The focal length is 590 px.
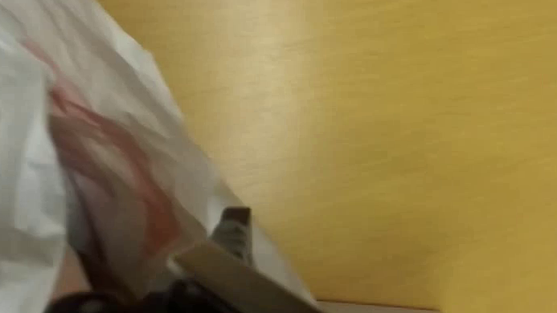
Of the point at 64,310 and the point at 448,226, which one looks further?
the point at 448,226

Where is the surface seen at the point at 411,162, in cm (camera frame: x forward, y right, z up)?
(50.5, 11.5, -0.5)

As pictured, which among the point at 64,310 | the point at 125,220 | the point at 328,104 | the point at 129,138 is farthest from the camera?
the point at 328,104

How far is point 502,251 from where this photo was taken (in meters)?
0.591

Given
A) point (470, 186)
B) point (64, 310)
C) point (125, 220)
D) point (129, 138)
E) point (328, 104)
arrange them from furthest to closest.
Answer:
point (470, 186), point (328, 104), point (125, 220), point (129, 138), point (64, 310)

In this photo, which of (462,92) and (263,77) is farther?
(462,92)

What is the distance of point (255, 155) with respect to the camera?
44.1 centimetres

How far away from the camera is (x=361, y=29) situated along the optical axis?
0.442 metres

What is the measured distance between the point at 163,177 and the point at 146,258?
7.9 cm

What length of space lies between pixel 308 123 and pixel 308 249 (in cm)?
11.0

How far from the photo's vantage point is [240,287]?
0.106m

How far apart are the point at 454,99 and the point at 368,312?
0.660ft

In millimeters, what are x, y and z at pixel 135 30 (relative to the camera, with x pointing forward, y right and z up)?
(377, -91, 81)

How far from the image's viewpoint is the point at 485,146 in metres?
0.534

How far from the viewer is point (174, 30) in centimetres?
38.7

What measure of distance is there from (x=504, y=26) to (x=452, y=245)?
0.680 ft

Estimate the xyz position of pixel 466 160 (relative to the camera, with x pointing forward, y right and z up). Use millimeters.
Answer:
(531, 171, -3)

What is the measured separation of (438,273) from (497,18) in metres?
0.242

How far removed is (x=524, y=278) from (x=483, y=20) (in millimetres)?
292

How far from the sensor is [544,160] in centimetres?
57.4

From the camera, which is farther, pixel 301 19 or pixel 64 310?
pixel 301 19

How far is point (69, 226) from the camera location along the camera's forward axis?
1.271ft

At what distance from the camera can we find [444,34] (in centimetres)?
47.5
